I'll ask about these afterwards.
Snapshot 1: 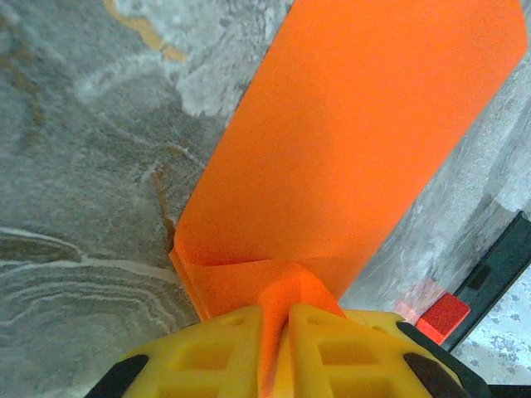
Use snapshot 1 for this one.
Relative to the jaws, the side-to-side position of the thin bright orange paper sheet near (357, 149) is 2.3cm to the right.
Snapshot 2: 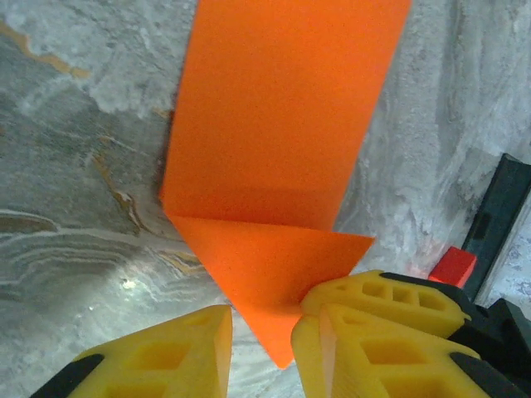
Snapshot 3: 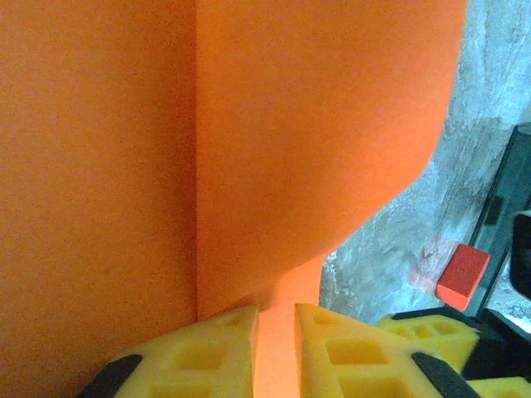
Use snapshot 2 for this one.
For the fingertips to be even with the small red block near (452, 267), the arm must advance 23.8cm.
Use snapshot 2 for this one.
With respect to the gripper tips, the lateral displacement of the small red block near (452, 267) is 20.8cm to the right.
